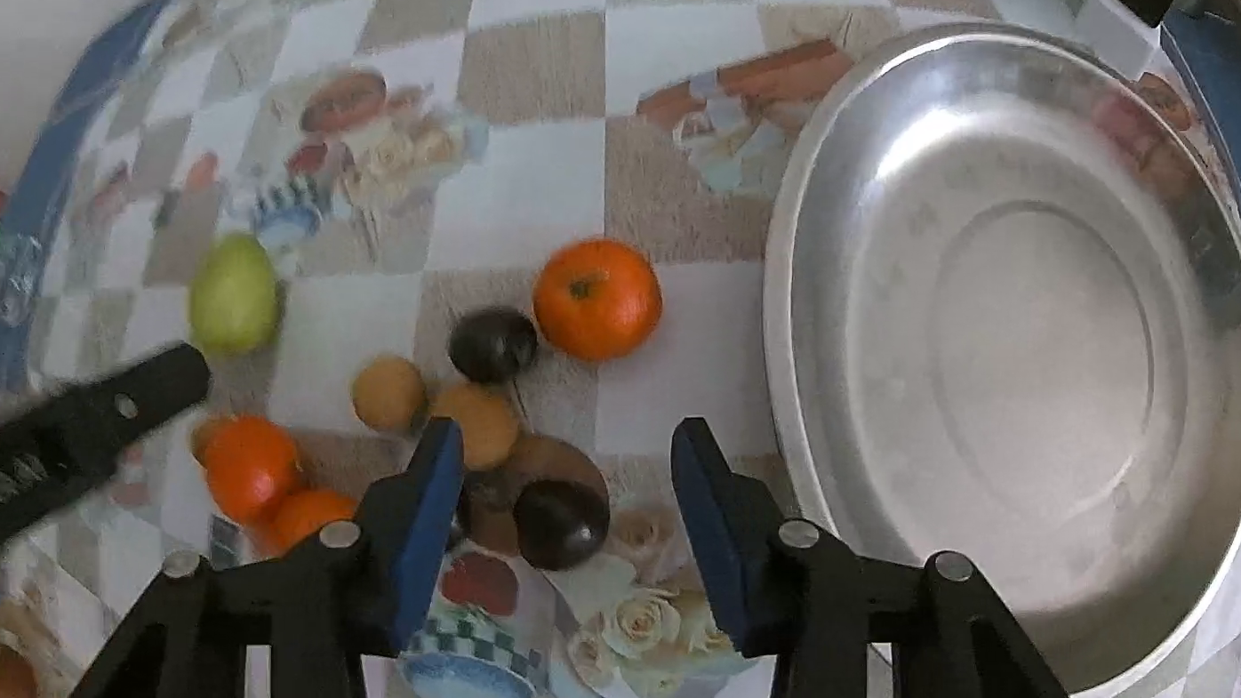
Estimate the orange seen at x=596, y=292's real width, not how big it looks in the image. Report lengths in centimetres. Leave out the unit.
3.6
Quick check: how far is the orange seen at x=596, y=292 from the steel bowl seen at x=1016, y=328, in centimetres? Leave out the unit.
14.5
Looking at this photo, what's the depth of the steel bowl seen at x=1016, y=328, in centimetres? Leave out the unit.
13.7
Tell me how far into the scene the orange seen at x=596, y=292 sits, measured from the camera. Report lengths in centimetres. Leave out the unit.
14.8
